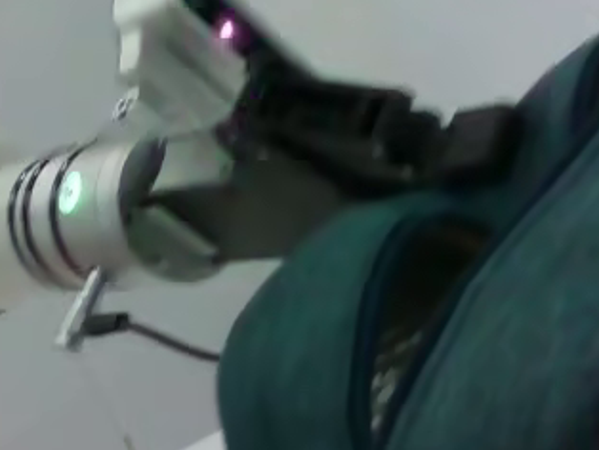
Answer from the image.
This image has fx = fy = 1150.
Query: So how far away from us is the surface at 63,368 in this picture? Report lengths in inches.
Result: 57.1 in.
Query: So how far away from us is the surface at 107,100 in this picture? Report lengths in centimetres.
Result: 143.7 cm.
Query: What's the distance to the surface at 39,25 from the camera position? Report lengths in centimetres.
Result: 141.1 cm.
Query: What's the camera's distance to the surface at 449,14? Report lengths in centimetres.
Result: 97.5 cm.
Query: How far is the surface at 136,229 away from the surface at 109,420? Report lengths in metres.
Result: 1.075 m.
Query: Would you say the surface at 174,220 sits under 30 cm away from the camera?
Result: No.
